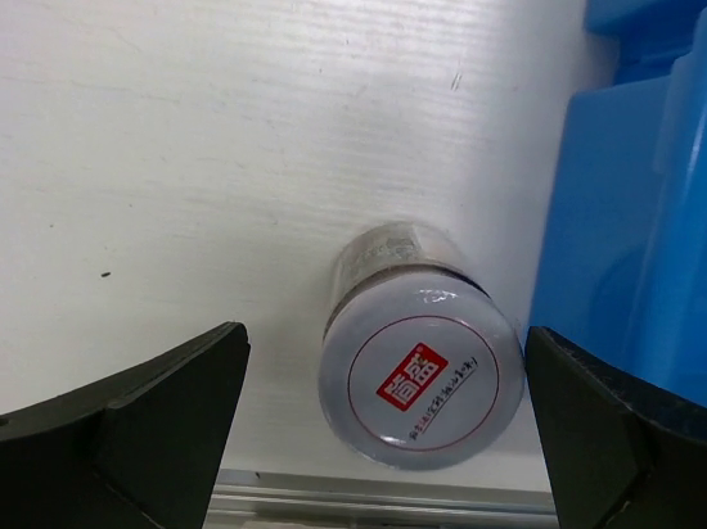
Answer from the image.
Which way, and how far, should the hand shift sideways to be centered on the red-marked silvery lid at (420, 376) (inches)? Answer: 0.4 inches right
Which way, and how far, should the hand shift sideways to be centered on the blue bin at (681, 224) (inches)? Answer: 2.9 inches right
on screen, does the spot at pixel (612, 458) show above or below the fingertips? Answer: below
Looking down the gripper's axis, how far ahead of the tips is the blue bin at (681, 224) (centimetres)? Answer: 0.6 centimetres
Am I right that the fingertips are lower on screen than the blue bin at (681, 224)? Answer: yes
